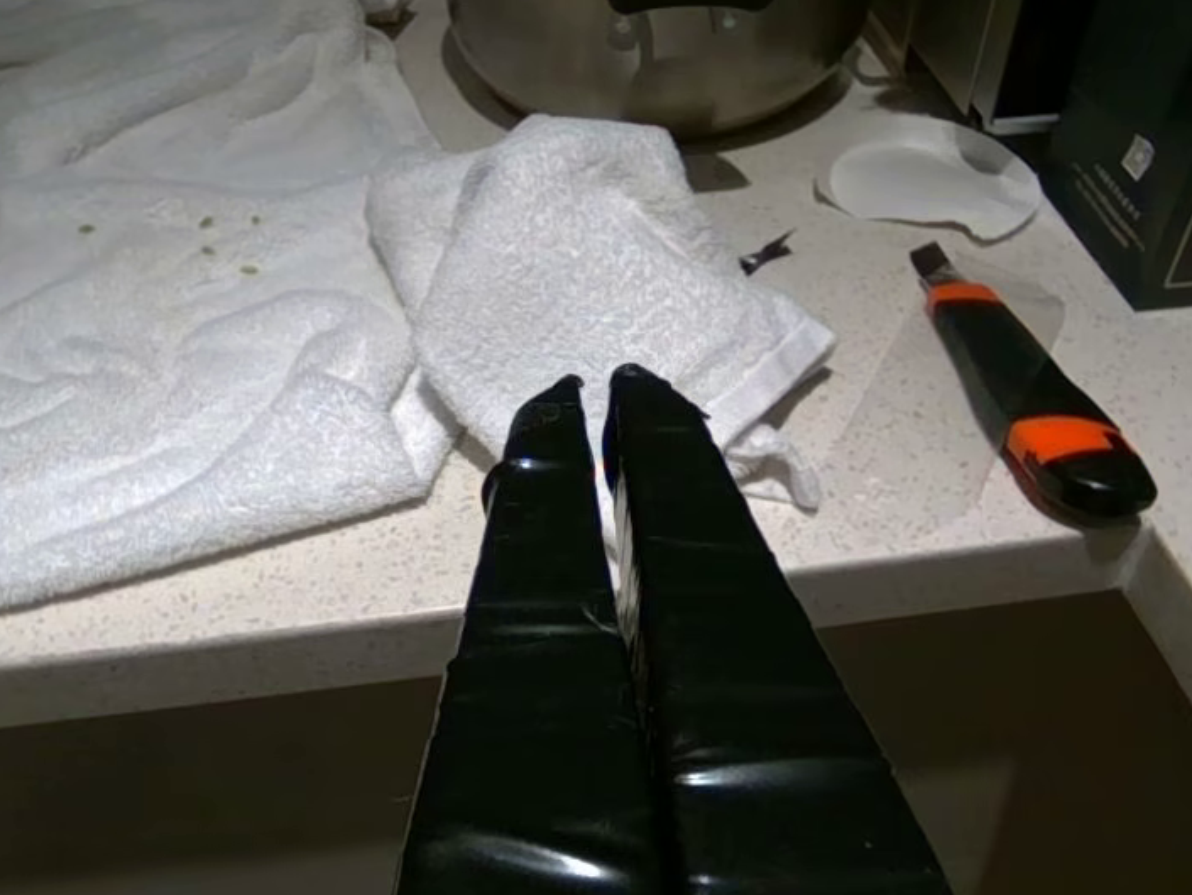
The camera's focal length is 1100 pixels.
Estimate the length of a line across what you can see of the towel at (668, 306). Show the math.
True size ≈ 20.6 cm
Opposite edges: (380, 254), (832, 336)
Apparent size = √((832 - 380)² + (336 - 254)²) = 459 px
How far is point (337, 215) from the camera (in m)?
0.557
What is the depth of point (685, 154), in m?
0.603
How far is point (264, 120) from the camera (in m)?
0.628
